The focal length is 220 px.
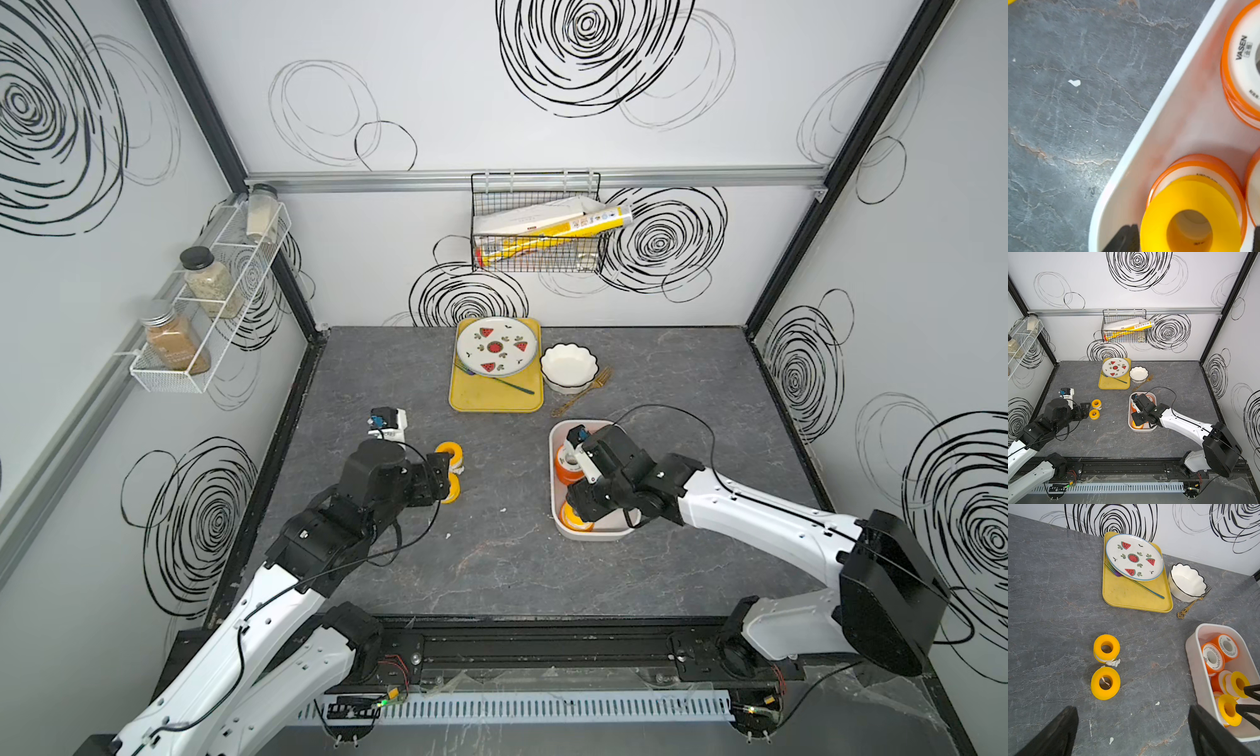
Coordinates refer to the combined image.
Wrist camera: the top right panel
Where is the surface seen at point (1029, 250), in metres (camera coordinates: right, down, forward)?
(-0.085, 0.100, 0.235)

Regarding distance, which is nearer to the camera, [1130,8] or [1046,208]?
[1130,8]

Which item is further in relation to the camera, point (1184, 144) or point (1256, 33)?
point (1184, 144)

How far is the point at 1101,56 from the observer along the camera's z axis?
0.21 meters

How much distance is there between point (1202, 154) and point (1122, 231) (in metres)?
0.09

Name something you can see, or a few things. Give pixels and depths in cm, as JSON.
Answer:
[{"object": "white storage box", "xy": [1159, 117], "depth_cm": 12.6}]

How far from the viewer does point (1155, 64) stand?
19.1cm

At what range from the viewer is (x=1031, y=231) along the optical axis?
234mm

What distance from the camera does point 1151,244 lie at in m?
0.14

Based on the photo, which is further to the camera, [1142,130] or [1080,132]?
[1080,132]

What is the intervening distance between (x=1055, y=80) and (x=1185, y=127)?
126 mm

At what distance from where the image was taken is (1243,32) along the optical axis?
114 mm

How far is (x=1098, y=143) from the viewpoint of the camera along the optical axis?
210 mm

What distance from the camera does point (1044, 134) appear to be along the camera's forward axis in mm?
230

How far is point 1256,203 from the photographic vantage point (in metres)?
0.13

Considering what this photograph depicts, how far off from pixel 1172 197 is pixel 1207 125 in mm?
63

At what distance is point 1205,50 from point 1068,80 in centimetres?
13.9

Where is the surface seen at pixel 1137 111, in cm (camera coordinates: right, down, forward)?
(0.5, -1.2, 19.7)
